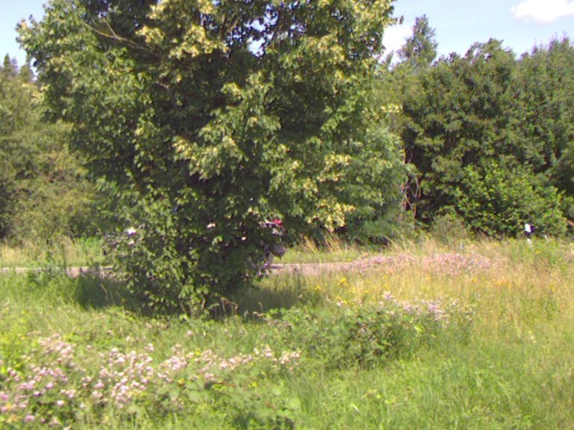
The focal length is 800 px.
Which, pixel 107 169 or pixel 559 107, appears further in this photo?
pixel 559 107

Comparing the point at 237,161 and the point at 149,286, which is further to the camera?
the point at 149,286

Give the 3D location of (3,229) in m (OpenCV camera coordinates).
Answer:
(-13.79, 0.71, 37.26)

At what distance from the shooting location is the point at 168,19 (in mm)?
8109

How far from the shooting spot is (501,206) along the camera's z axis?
3571 cm

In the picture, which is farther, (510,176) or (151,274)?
(510,176)

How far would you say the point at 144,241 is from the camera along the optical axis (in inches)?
366

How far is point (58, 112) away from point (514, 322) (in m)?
5.84

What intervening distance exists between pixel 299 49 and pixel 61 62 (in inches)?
105

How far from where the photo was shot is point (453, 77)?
38.6 m

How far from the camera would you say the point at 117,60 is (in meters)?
9.47

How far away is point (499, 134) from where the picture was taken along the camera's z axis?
36.8 m

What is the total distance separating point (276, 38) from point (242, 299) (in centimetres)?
341

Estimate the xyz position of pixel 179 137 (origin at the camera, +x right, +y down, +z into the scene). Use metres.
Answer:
(-1.31, -0.90, 9.62)

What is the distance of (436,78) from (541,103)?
4.57 meters

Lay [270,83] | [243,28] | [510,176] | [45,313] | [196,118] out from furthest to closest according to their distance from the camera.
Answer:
[510,176] > [243,28] > [45,313] > [196,118] > [270,83]

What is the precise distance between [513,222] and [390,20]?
27.6 m

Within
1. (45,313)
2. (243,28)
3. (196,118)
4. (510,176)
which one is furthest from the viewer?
(510,176)

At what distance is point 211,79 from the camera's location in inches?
378

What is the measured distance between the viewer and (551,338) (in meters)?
8.93

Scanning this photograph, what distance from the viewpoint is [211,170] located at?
8.60m

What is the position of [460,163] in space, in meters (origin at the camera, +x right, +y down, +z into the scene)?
(7.24, -2.19, 36.76)

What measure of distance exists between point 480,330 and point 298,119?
2.98 metres
